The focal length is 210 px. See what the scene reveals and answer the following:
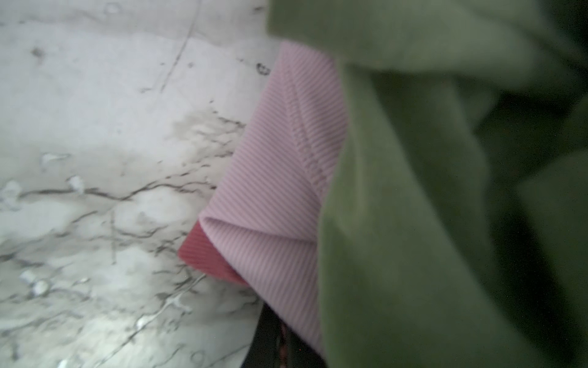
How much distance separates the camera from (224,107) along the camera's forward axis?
95 millimetres

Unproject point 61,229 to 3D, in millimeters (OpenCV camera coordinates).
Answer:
(-84, 19, 77)

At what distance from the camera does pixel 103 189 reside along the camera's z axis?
0.081 metres

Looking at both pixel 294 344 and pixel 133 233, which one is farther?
pixel 133 233

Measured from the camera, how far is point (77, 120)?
7.8 cm

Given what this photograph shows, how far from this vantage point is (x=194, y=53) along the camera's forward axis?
9.1 centimetres

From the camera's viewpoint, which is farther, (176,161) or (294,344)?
(176,161)

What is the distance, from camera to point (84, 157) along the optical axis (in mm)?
79

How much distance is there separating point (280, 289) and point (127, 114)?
0.088 meters

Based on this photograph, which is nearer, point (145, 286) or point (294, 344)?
point (294, 344)

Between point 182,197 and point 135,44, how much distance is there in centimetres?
6.1

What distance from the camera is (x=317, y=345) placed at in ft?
0.198

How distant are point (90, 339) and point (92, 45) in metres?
0.107

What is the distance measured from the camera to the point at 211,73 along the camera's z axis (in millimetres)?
93

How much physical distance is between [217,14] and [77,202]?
9.4 cm

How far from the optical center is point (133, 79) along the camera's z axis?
0.084m

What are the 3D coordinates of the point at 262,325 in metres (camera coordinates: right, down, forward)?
(-0.008, 0.046, 0.069)

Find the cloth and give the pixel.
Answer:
(204, 255)
